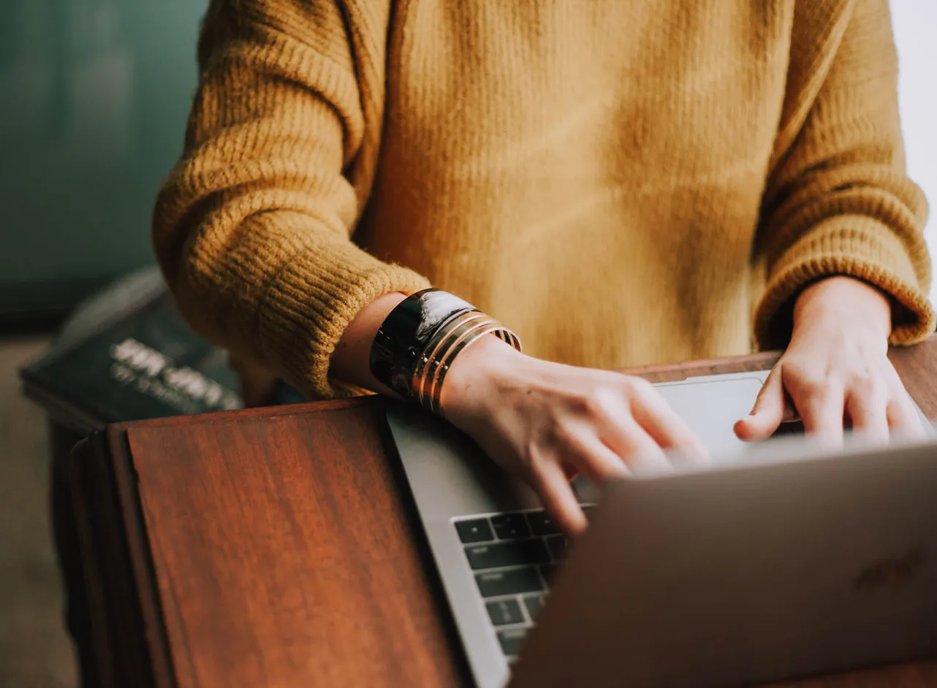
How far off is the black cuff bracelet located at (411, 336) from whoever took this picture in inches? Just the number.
32.5
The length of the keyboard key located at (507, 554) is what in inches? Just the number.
1.8
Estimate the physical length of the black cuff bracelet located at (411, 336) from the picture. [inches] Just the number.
2.8
